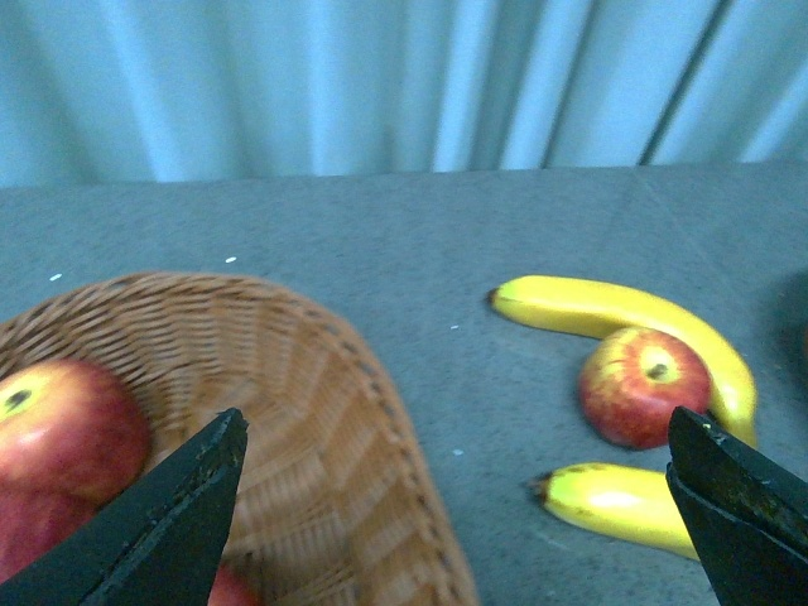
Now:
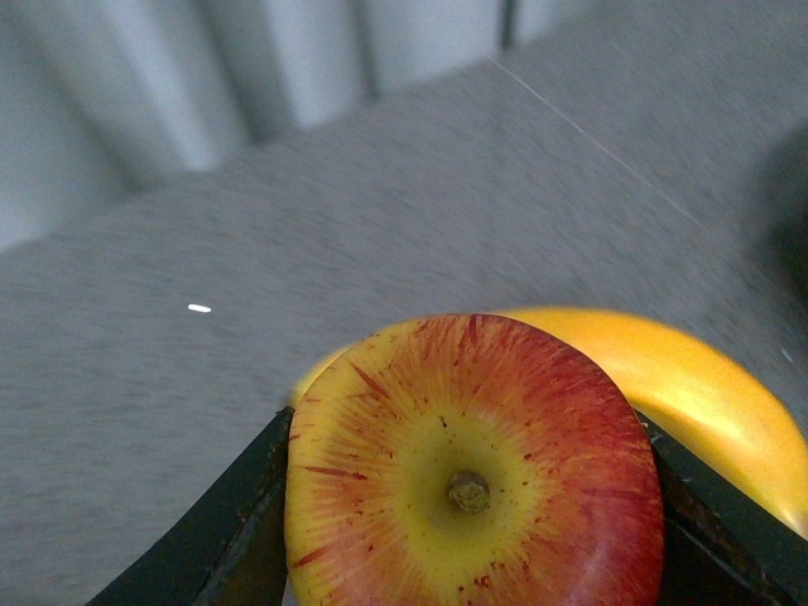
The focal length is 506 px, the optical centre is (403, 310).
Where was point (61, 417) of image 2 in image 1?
[351, 266]
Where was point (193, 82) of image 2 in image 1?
[461, 122]
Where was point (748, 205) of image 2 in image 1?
[769, 295]
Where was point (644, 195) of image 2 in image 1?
[706, 270]
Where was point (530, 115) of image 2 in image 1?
[648, 207]
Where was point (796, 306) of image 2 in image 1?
[778, 351]
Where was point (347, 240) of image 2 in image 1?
[523, 235]
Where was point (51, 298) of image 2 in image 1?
[346, 208]
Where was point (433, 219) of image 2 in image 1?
[576, 241]
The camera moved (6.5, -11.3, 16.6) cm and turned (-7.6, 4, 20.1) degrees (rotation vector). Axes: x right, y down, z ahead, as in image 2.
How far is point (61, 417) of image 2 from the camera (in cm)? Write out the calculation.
In image 1: (351, 266)
Lens distortion: small
Without the rotation = (351, 266) rotated by (7.6, -4, -20.1) degrees = (290, 225)
Disparity in x = 290 − 61 = 229 px
Pixels from centre = 290 − 403 = -113 px
Depth = (focal length × move right − pixels from centre × move ahead) / disparity = (506 × 6.5 − (-113) × 16.6) / 229 = (3289 − (-1875.8)) / 229 = 5164.8 / 229 = 22.6 cm
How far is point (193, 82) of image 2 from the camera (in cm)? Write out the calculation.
In image 1: (461, 122)
Lens distortion: small
Without the rotation = (461, 122) rotated by (7.6, -4, -20.1) degrees = (344, 40)
Disparity in x = 344 − 193 = 151 px
Pixels from centre = 344 − 403 = -59 px
Depth = (focal length × move right − pixels from centre × move ahead) / disparity = (506 × 6.5 − (-59) × 16.6) / 151 = (3289 − (-979.4)) / 151 = 4268.4 / 151 = 28.3 cm
